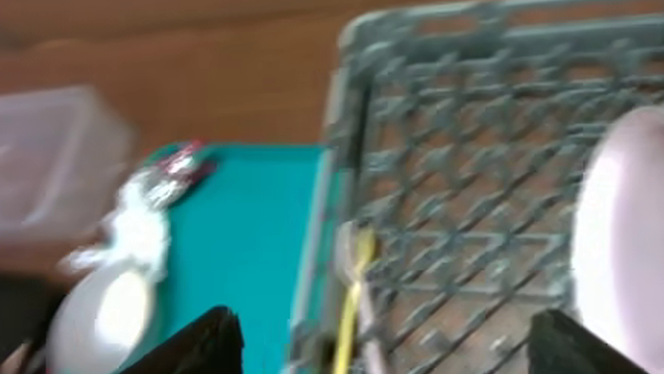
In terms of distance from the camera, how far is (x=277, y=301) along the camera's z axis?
542 mm

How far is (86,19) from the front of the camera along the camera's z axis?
33.24 inches

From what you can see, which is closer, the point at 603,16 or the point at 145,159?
the point at 603,16

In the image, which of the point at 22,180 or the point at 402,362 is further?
the point at 22,180

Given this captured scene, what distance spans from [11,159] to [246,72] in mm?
408

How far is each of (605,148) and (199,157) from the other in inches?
17.91

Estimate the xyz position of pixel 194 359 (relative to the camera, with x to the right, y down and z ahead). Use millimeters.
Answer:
(-20, 25, 78)

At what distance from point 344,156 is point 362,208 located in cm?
6.3

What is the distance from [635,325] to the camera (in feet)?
1.152

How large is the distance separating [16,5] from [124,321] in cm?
59.5

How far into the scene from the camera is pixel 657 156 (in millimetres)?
336

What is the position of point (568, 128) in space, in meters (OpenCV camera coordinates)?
(0.239, -0.058, 0.474)

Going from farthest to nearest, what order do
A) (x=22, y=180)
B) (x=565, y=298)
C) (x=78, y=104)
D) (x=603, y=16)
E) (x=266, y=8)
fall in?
(x=22, y=180) > (x=266, y=8) > (x=78, y=104) > (x=603, y=16) > (x=565, y=298)

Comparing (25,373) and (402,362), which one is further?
(25,373)

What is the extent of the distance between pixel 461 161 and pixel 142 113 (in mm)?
483

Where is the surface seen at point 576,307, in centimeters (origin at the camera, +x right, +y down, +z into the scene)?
(21.0, 10.4, 41.3)

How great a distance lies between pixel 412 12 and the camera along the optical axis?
50.2 centimetres

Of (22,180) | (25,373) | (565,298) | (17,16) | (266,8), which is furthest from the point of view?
(17,16)

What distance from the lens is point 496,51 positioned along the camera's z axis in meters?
0.522

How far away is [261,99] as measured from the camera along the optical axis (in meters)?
0.674

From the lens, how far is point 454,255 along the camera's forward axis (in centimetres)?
47.7

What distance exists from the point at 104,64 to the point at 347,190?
552 mm

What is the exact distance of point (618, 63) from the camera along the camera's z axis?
0.467m
